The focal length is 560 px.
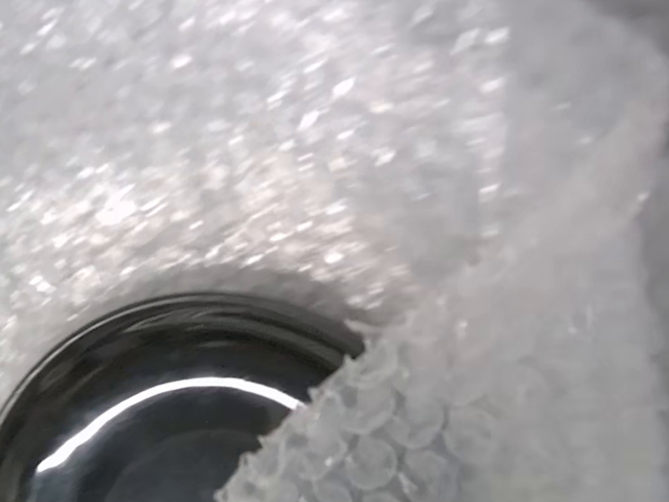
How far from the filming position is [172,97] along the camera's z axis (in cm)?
14.2

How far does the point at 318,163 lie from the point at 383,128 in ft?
0.05

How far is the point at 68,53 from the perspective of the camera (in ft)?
0.48

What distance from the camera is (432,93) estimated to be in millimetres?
133

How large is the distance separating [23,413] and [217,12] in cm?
10.8

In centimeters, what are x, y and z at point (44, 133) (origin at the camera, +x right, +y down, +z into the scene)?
(-8.0, -3.0, 14.7)

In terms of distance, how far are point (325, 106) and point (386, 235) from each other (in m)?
0.03

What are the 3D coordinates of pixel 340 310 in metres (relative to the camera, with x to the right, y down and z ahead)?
(0.000, 0.014, 0.138)

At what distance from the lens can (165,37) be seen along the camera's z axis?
142mm

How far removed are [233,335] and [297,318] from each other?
16mm

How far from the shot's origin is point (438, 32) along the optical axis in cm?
13.4

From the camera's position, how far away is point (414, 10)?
0.14m

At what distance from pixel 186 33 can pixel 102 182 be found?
0.04 meters

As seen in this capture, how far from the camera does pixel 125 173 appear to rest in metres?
0.14

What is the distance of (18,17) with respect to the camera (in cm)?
14.7

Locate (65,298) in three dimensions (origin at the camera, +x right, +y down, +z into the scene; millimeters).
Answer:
(-76, 12, 148)

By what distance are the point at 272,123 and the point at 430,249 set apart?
0.05 meters

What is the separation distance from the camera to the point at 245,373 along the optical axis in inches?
5.28
